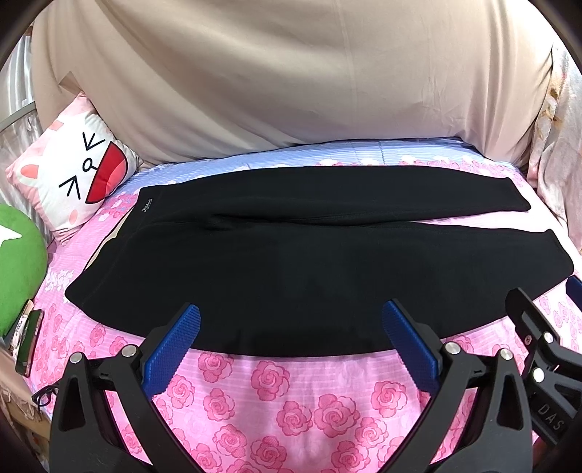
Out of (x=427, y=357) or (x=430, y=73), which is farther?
(x=430, y=73)

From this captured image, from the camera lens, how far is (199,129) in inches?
18.44

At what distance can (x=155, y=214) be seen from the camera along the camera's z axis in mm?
394

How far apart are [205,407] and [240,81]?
510mm

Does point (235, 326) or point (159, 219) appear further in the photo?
point (159, 219)

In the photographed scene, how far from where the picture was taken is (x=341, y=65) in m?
0.316

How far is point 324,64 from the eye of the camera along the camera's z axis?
317 millimetres

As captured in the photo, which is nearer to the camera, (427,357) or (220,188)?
(427,357)

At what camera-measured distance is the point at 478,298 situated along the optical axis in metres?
0.193

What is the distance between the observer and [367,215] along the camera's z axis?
0.301m

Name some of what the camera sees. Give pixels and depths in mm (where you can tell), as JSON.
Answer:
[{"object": "phone", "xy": [27, 342]}, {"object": "pink rose sheet", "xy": [276, 400], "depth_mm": 158}, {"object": "cat-face pillow", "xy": [72, 182]}, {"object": "green cushion", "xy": [18, 262]}]

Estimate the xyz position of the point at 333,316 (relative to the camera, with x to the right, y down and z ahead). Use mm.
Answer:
(43, 79, 210)

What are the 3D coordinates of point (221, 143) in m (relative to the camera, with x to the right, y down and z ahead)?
(-0.173, -0.236, 0.508)

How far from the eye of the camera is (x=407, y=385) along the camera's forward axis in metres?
0.148

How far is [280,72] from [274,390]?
476 millimetres

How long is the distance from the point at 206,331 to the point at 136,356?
162mm

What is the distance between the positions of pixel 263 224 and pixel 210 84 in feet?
1.070

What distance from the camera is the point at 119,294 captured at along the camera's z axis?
0.248 meters
